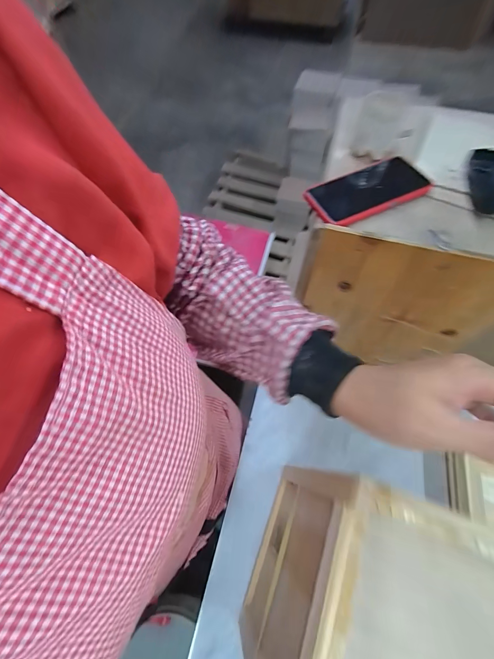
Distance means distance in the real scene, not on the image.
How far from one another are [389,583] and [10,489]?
260mm

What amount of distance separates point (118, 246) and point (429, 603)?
0.328 m

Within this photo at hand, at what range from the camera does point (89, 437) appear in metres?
0.132

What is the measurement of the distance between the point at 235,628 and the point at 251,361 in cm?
49.9

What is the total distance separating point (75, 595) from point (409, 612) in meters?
0.230

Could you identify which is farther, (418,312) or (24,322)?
(418,312)

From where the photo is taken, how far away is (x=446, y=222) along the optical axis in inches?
15.46

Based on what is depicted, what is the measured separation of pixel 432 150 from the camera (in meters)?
0.506

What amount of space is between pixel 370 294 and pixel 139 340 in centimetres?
38.8

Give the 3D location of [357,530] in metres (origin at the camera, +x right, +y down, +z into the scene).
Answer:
(0.085, 0.153, 0.229)

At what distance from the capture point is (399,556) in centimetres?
23.0

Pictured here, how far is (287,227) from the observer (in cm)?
159.5

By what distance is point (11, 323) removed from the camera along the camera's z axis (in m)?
0.117

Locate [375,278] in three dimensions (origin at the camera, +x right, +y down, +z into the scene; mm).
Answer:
(183, -72, 427)

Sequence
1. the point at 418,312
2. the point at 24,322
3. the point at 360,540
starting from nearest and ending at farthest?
1. the point at 24,322
2. the point at 360,540
3. the point at 418,312

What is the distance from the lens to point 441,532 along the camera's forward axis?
9.15 inches

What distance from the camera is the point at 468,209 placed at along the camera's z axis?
396 mm

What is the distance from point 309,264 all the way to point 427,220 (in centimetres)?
16.1

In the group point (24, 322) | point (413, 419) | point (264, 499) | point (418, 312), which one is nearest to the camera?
point (24, 322)

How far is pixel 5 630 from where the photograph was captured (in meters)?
0.118

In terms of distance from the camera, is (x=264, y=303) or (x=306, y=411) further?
(x=306, y=411)

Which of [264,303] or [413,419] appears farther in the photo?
[264,303]

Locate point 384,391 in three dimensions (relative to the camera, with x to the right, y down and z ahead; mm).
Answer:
(90, 40, 196)
